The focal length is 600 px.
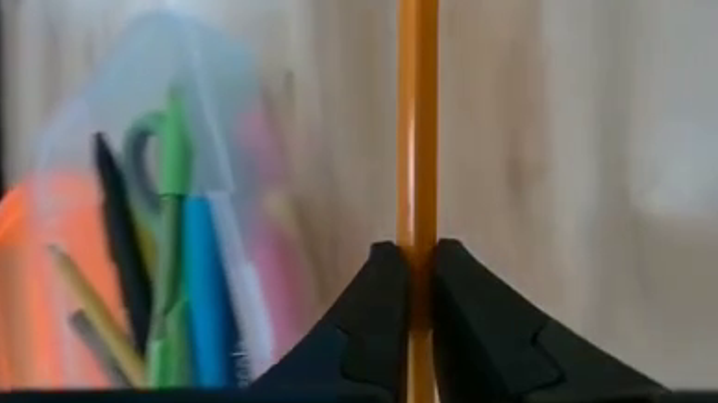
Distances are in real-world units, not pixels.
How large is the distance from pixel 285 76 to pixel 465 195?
0.082 metres

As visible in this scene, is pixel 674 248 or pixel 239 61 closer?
pixel 674 248

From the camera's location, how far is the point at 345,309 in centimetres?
7.9

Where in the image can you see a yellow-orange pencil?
[417, 54]

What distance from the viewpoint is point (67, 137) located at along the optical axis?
0.265 m

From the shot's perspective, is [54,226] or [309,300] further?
[54,226]

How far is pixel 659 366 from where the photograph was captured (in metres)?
0.127

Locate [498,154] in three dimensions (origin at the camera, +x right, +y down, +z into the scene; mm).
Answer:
(35, -12, 150)

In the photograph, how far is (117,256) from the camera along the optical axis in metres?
0.249

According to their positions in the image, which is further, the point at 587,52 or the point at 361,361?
the point at 587,52

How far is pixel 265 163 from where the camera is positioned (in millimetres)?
195

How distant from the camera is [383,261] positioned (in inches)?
3.80

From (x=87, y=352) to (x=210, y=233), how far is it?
91mm

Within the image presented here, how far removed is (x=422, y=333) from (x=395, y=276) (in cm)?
1.1

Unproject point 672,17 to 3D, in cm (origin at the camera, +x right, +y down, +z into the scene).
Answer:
(6.5, -3.8, 12.0)

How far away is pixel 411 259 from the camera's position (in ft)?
0.323

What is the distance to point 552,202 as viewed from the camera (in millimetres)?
141

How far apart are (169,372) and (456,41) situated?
0.143 meters
